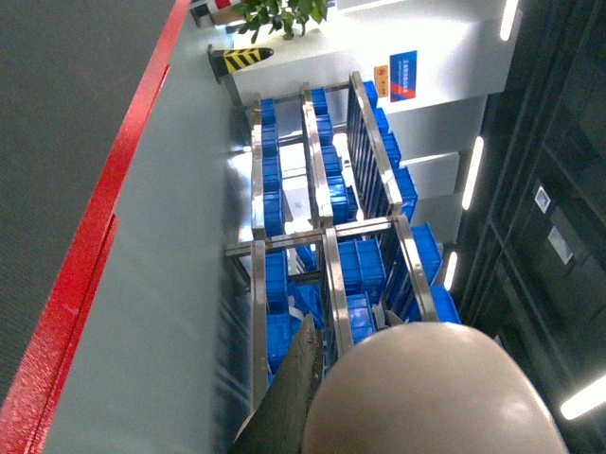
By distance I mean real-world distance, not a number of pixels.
<question>Please determine how far apart the spot at column 347, row 360 and the spot at column 514, row 429 are.</question>
<answer>3.6 cm</answer>
<question>From where this photo was taken, how far away is the spot at column 38, row 301?</question>
<answer>23.6 cm</answer>
<question>Now determine: the spot at column 322, row 434 or the spot at column 5, row 387, which is farther from the camera?</question>
<answer>the spot at column 5, row 387</answer>
<question>Tell me how far into the scene the spot at column 26, row 267 sits, measured from the camera.</question>
<answer>23.0 cm</answer>
<question>Which is the more faraway one, the spot at column 18, row 311 or the spot at column 514, row 429?</question>
<answer>the spot at column 18, row 311</answer>
<question>Need depth of the spot at column 347, row 360 from the camera.</question>
<answer>9.0 cm</answer>
<question>How far does the spot at column 38, row 301 sit from the spot at column 5, row 387?</question>
<answer>5.3 cm</answer>
